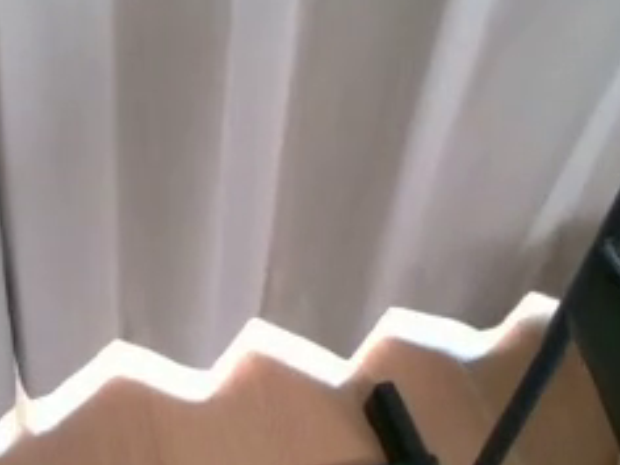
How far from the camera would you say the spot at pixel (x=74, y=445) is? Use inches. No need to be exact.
38 in

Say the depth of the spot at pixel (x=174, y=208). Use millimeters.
888 mm

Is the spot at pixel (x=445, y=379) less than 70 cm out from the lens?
no

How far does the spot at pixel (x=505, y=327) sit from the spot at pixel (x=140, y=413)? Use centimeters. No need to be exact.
53 cm

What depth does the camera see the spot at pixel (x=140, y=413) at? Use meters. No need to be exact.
1.03 m

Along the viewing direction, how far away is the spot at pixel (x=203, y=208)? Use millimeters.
885 mm

